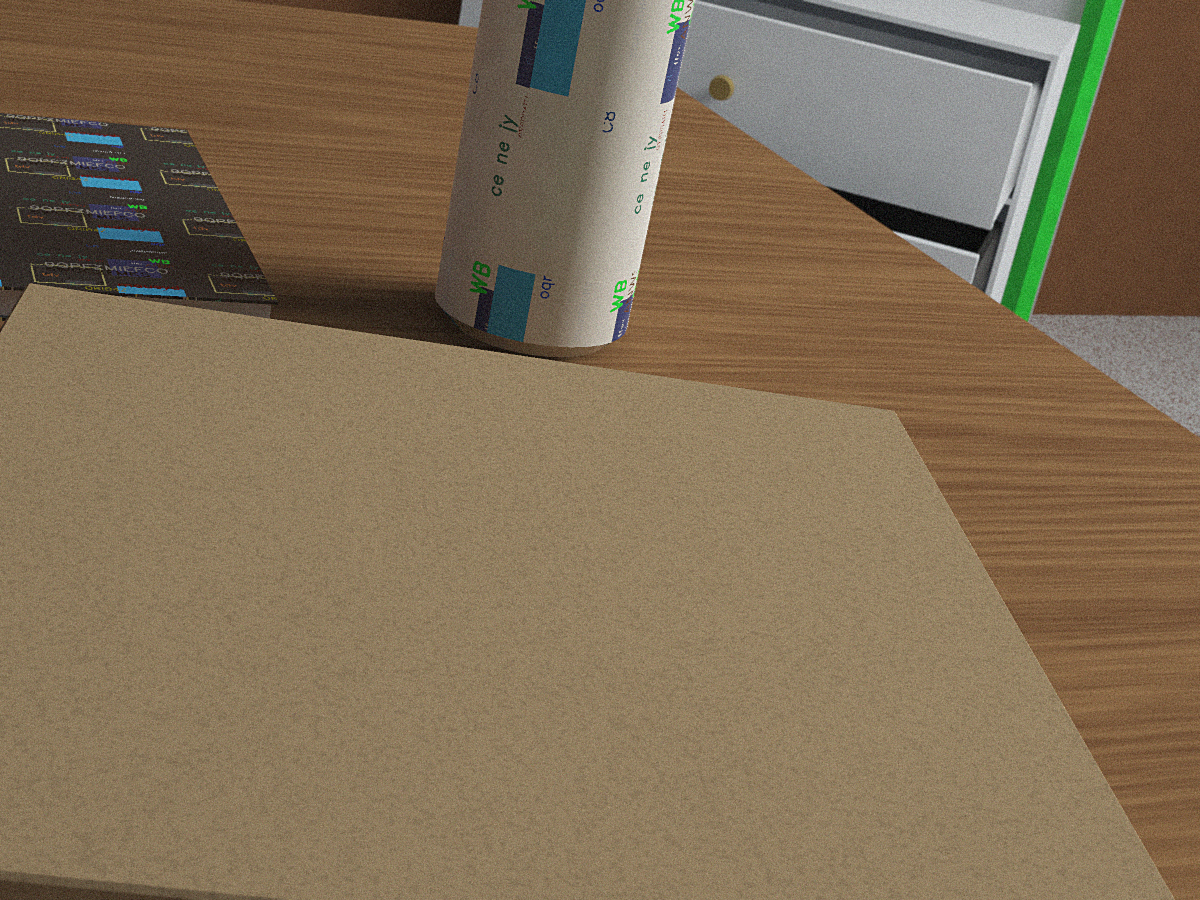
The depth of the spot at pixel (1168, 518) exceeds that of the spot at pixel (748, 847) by 12 inches.
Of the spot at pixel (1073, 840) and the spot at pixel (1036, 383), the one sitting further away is the spot at pixel (1036, 383).
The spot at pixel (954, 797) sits 11 inches from the camera.
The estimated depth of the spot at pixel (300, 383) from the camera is 15 inches.
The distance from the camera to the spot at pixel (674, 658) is 12 inches.
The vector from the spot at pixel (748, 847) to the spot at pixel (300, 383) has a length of 6 inches.
